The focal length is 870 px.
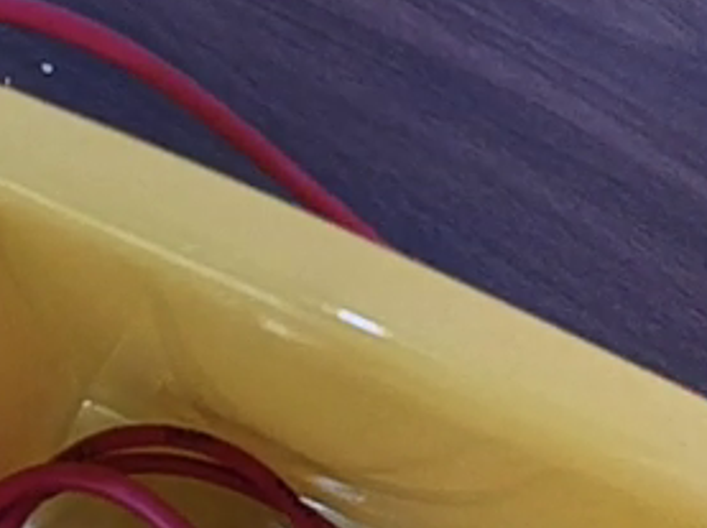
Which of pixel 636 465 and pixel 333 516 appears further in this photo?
pixel 333 516

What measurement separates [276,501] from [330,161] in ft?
0.23

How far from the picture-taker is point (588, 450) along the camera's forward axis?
0.07 m

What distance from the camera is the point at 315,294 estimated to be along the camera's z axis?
72 millimetres

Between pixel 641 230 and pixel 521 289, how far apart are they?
0.03m

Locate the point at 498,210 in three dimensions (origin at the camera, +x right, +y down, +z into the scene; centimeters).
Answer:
(2.8, -1.0, 16.7)

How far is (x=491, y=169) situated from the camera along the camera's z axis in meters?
0.17

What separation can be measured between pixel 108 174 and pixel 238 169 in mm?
90

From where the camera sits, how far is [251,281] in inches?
2.83

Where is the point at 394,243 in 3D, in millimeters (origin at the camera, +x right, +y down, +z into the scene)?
(8, -4, 161)

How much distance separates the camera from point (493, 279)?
161mm

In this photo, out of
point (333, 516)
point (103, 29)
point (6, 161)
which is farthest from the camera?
point (103, 29)

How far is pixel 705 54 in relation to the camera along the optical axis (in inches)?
7.56

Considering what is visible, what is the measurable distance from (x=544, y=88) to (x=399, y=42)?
1.27 inches

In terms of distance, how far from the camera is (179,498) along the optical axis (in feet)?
0.43

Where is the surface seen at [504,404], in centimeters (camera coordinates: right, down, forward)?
(1.3, 1.2, 7.3)

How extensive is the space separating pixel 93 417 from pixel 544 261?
3.49 inches

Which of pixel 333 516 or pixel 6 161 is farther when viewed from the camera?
pixel 333 516

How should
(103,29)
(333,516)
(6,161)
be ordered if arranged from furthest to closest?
(103,29) → (333,516) → (6,161)

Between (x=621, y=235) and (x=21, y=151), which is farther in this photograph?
(x=621, y=235)

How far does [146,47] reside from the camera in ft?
0.56

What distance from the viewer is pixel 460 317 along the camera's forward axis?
0.242 ft
